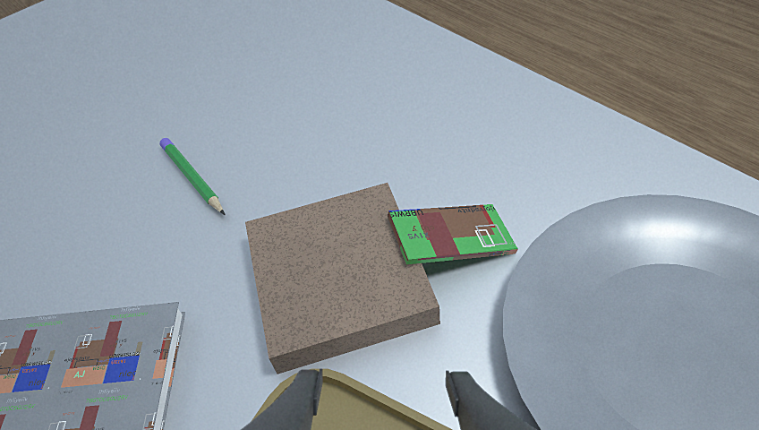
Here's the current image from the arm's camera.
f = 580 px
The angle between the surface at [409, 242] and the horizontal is 18°.
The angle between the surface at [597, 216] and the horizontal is 20°.
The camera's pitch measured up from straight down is 41°.
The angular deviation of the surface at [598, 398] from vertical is 69°.
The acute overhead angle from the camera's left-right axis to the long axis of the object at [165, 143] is 52°.
